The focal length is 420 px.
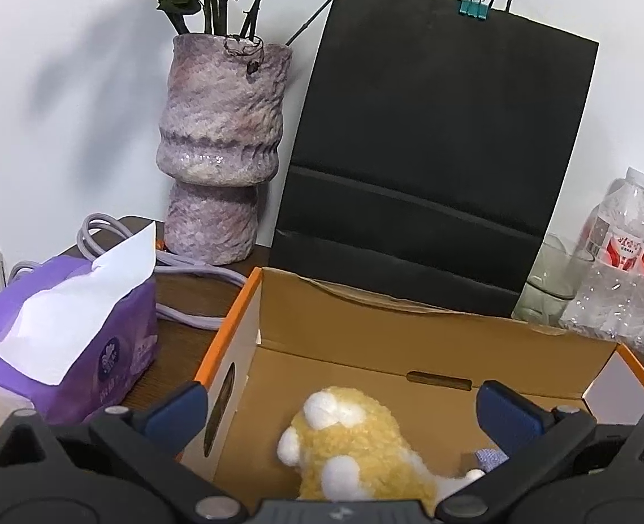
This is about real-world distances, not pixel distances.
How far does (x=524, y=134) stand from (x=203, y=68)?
30.0 cm

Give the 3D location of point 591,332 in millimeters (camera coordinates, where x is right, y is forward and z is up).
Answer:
(357, 473, -91)

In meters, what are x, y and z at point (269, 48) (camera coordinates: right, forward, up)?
(-0.051, 0.362, 0.202)

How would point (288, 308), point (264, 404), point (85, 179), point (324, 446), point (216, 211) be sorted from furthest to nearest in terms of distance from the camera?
point (85, 179) > point (216, 211) > point (288, 308) > point (264, 404) > point (324, 446)

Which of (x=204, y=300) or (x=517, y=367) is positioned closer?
(x=517, y=367)

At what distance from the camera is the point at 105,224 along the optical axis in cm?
44.4

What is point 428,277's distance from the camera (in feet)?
1.32

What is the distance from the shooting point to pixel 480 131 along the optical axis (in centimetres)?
35.0

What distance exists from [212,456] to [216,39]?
13.25 inches

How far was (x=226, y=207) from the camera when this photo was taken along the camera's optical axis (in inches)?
17.01

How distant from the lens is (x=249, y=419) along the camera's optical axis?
264 mm

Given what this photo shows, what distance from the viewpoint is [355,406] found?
192 millimetres

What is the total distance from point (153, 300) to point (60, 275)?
70 mm

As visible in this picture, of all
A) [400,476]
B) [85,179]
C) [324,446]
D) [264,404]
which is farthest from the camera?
[85,179]

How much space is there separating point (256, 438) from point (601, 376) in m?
0.31

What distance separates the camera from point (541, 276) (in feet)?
1.50

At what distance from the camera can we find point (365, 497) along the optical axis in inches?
5.46

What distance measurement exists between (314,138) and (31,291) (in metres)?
0.27

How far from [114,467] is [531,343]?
1.068ft

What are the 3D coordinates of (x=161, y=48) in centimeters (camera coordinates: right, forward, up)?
(-21.1, 47.5, 27.9)

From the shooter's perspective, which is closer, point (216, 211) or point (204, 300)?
point (204, 300)

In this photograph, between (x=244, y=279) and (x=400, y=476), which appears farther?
(x=244, y=279)

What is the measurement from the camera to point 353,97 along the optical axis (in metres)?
0.36
